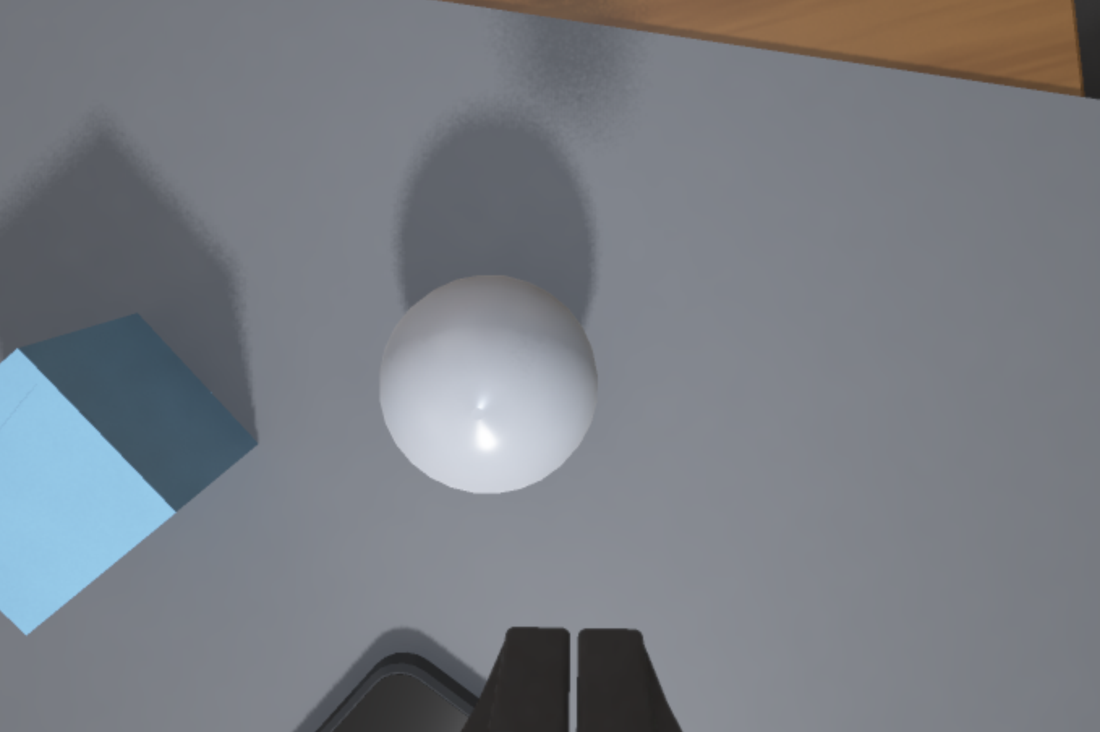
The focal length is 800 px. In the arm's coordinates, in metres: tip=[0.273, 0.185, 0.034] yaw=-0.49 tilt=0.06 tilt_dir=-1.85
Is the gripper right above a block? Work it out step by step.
Block: at (93, 459)
Spot straight below the gripper: (572, 470)
Offset right in the image ≈ -0.095 m
Offset up in the image ≈ 0.017 m
Image right, in the arm's axes = (cos(yaw), sin(yaw)) = (cos(-0.49), sin(-0.49)) = (0.882, -0.471)
Image up, in the arm's axes = (-sin(yaw), cos(yaw)) = (0.471, 0.882)
Move = offset right · image right + offset up · image up = -0.095 · (0.882, -0.471) + 0.017 · (0.471, 0.882) = (-0.076, 0.060) m
Goal = tip + move = (0.273, 0.185) + (-0.076, 0.060) = (0.197, 0.245) m
Length of the move = √((-0.076)² + 0.060²) = 0.097 m
Lined up (within 0.02 m)? 0.097 ≥ 0.02, so no
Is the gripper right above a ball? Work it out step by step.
Ball: at (488, 384)
Spot straight below the gripper: (572, 470)
Offset right in the image ≈ -0.016 m
Offset up in the image ≈ 0.034 m
Image right, in the arm's axes = (cos(yaw), sin(yaw)) = (cos(-0.49), sin(-0.49)) = (0.882, -0.471)
Image up, in the arm's axes = (-sin(yaw), cos(yaw)) = (0.471, 0.882)
Move = offset right · image right + offset up · image up = -0.016 · (0.882, -0.471) + 0.034 · (0.471, 0.882) = (0.002, 0.038) m
Goal = tip + move = (0.273, 0.185) + (0.002, 0.038) = (0.275, 0.223) m
Length of the move = √(0.002² + 0.038²) = 0.038 m
Lined up (within 0.02 m)? 0.038 ≥ 0.02, so no
